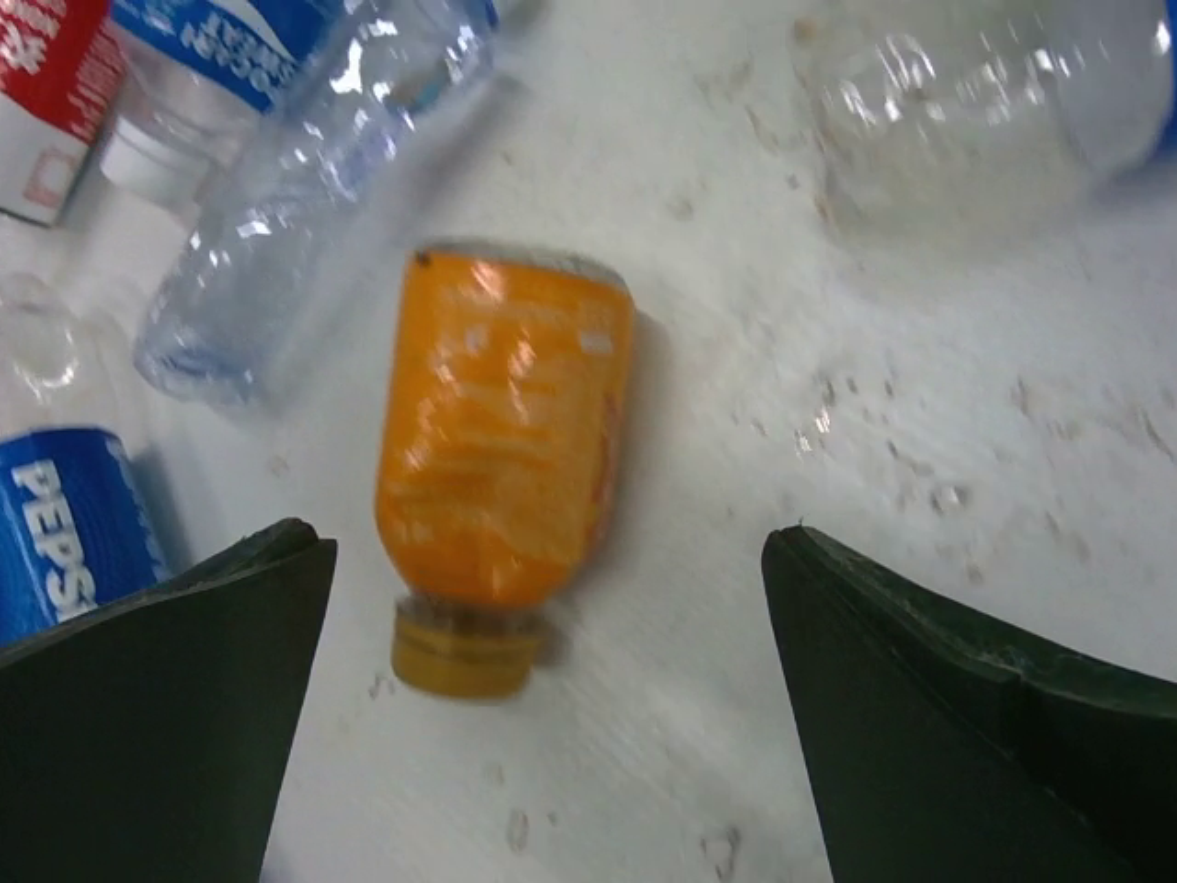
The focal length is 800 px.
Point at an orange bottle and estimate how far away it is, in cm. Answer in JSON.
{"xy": [519, 313], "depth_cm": 19.1}
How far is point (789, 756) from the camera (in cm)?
21.1
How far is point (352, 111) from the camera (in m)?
0.242
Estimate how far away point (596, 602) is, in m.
0.234
